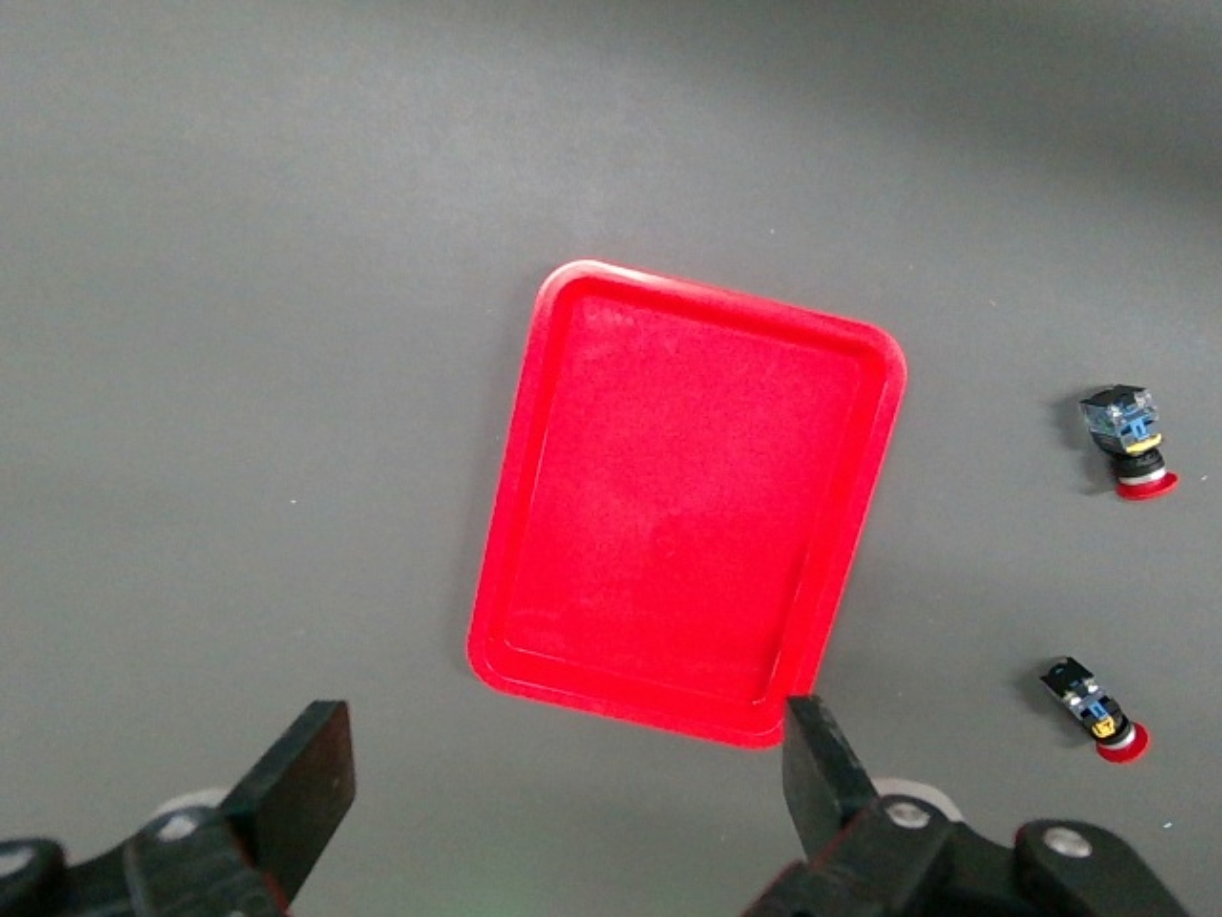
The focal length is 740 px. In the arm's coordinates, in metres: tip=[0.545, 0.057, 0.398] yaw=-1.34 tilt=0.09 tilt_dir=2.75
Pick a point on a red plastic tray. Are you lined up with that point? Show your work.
Red plastic tray: at (701, 428)
Going straight down, the gripper lands at: (630, 464)
Error right in the image ≈ 0.054 m
Error up in the image ≈ 0.027 m
Image right, in the arm's axes = (cos(yaw), sin(yaw)) = (cos(-1.34), sin(-1.34)) = (0.229, -0.973)
Image up, in the arm's axes = (-sin(yaw), cos(yaw)) = (0.973, 0.229)
Move = error right × image right + error up × image up = 0.054 × (0.229, -0.973) + 0.027 × (0.973, 0.229) = (0.039, -0.046) m
Target = tip + move = (0.545, 0.057) + (0.039, -0.046) = (0.584, 0.011) m
Distance to move = √(0.039² + (-0.046)²) = 0.060 m
Lined up (within 0.02 m)? 0.060 ≥ 0.02, so no
